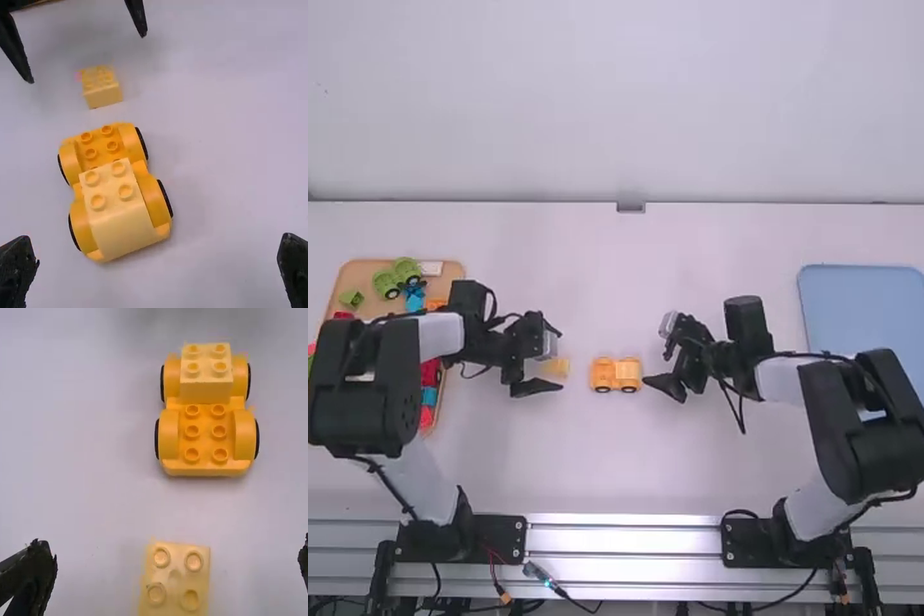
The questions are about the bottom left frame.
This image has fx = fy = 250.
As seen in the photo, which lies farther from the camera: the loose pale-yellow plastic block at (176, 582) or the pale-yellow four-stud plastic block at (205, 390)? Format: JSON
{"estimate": "pale-yellow four-stud plastic block"}
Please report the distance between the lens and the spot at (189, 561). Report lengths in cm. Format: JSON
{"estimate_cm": 11.8}
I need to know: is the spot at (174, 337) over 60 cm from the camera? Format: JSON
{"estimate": false}
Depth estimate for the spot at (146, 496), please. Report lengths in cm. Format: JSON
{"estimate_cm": 15.8}
